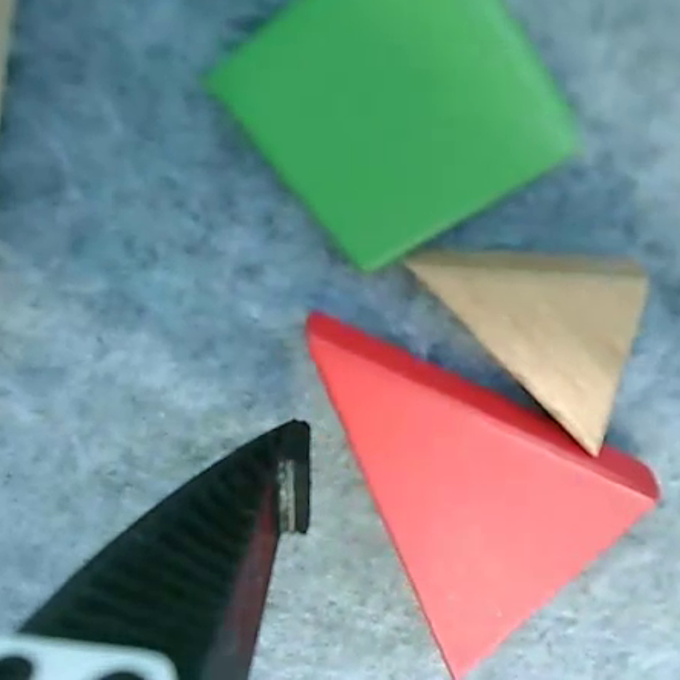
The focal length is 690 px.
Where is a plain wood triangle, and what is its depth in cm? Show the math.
Location: (541, 320)
Edge pixels: (498, 360), (602, 258)
Size in the image = √((602 - 498)² + (360 - 258)²) = 146 px
Actual size ≈ 2.2 cm
Distance = focal length × actual size / size in the image = 690 × 2.2 / 146 = 10.4 cm
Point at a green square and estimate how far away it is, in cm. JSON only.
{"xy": [395, 97], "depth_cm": 8.7}
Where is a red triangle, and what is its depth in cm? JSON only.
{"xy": [489, 506], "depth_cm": 12.2}
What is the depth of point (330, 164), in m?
0.092
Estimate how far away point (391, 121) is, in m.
0.088
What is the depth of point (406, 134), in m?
0.089
